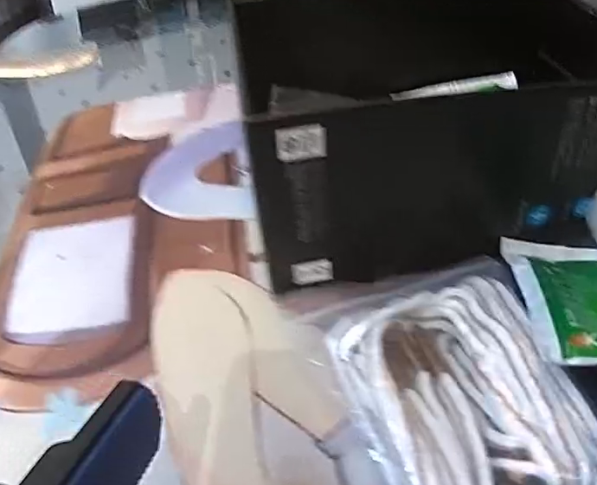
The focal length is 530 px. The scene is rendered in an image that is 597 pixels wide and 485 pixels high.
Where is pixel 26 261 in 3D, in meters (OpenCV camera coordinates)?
(-0.124, 0.009, 0.218)

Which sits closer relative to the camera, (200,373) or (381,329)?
(381,329)

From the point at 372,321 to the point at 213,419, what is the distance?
0.194 feet

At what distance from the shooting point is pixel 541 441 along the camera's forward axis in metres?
0.112

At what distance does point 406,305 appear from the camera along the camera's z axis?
155 mm

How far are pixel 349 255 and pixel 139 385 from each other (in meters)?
0.093

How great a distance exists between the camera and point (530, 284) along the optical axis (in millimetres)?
159

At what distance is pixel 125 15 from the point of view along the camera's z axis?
48.5cm

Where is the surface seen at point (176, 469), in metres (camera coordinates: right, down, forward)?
(-0.038, 0.067, 0.146)

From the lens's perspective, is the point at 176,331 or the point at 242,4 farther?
the point at 242,4

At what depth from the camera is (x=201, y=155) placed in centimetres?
26.6

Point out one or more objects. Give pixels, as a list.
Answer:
- bagged white cord (475, 435)

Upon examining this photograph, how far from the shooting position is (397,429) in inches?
4.85

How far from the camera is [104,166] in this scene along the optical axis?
0.267 m

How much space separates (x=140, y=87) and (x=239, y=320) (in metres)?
0.219

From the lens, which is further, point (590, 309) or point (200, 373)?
point (200, 373)

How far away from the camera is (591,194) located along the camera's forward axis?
6.95 inches

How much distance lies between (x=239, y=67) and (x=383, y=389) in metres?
0.110
